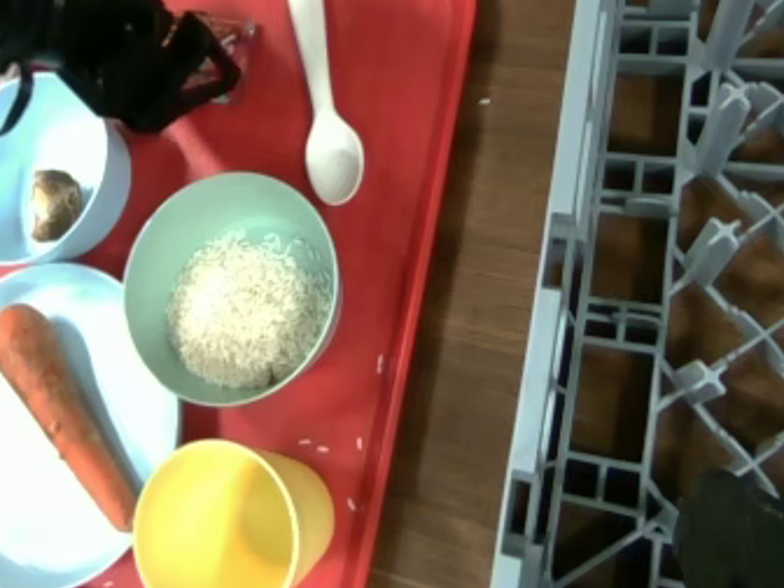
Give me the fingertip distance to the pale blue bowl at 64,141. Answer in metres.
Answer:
roughly 0.415 meters
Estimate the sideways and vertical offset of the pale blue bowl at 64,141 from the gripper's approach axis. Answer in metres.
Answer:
left by 0.161 meters, then down by 0.077 meters
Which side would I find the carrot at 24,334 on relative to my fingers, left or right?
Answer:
left
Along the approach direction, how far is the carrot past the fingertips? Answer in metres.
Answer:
roughly 0.290 meters
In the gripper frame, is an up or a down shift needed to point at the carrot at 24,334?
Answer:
down
